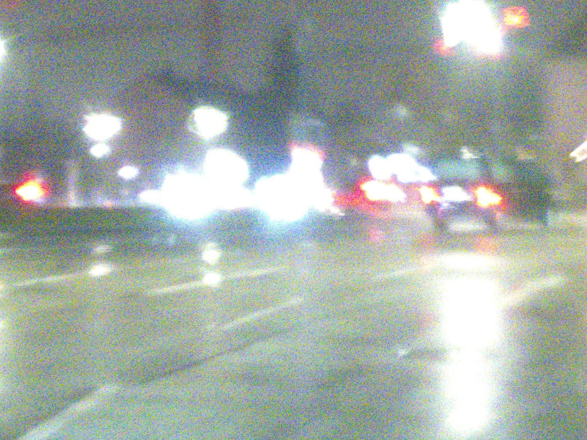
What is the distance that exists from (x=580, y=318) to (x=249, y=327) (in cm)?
354

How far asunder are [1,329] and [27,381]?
3.02m

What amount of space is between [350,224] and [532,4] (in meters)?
9.56

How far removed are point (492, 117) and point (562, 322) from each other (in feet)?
107

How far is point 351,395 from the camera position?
367 inches

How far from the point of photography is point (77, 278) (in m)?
18.7

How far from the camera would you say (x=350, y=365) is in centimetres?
1088

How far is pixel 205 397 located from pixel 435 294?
808 centimetres

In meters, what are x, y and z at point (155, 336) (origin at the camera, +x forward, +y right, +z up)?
(12.53, -1.28, -1.07)

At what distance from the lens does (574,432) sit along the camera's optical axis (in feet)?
26.3

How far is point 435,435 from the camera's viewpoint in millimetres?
7919

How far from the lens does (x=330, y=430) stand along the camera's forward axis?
804cm

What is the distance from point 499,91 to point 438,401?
123 ft

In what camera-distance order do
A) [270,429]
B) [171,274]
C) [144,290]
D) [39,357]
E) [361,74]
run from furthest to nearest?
[361,74], [171,274], [144,290], [39,357], [270,429]

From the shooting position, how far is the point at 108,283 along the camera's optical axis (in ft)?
57.8

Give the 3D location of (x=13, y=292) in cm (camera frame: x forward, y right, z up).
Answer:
(1644, -340, -88)

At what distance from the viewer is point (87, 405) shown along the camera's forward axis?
866cm

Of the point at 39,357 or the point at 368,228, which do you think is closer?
the point at 39,357

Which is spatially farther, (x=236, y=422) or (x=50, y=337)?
(x=50, y=337)

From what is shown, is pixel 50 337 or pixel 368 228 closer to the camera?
pixel 50 337

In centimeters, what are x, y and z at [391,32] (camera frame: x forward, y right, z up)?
(4568, 335, 634)

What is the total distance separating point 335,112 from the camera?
149 feet

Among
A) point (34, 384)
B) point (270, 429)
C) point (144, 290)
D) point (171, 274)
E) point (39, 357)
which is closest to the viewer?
point (270, 429)
